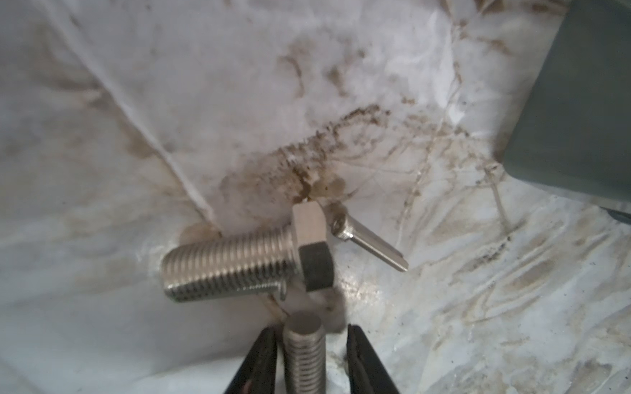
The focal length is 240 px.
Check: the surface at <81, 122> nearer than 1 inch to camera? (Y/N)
N
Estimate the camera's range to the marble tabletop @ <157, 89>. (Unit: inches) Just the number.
2.7
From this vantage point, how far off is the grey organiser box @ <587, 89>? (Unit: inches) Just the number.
2.9
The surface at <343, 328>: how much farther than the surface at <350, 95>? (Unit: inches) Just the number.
0.8
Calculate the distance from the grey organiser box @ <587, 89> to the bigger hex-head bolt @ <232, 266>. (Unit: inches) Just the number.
4.6
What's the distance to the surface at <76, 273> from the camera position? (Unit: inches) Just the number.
2.9
